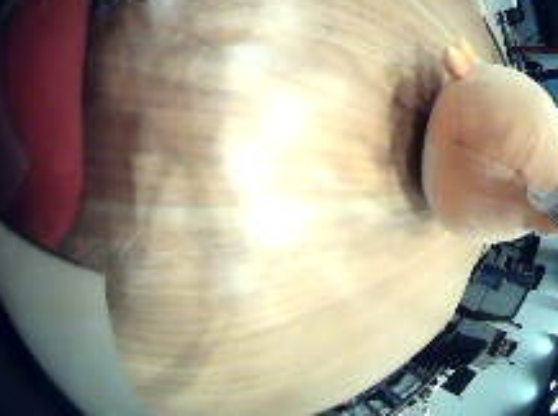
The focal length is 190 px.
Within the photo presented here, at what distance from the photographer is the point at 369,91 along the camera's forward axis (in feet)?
0.27

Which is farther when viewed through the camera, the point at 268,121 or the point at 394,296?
the point at 394,296

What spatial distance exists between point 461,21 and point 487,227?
25.9 centimetres

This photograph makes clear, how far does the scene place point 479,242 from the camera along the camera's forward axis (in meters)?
0.25

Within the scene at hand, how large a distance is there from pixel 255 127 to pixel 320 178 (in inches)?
1.49

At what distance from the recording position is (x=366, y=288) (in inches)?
5.07

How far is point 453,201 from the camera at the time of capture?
7.9cm

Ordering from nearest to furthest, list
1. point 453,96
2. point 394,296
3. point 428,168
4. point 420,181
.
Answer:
point 453,96 → point 428,168 → point 420,181 → point 394,296

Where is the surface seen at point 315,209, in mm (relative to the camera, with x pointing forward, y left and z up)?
(93, -17, -1)

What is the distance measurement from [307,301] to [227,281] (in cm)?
4.8

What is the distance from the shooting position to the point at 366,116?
8.5cm

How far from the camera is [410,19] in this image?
70 mm

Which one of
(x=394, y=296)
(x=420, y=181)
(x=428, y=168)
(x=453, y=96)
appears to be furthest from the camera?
(x=394, y=296)

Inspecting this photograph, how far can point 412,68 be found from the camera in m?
0.09

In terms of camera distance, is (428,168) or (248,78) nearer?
(248,78)

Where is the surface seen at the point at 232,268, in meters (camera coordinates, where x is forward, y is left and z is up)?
(0.089, 0.021, -0.027)

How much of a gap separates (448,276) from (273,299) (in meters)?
0.25

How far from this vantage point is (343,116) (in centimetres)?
8.1

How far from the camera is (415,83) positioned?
0.293ft

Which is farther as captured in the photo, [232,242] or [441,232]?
[441,232]

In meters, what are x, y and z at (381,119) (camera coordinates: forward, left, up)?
(0.089, -0.057, 0.047)

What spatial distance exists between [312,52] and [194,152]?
0.07m

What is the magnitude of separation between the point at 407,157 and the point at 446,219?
0.05 meters
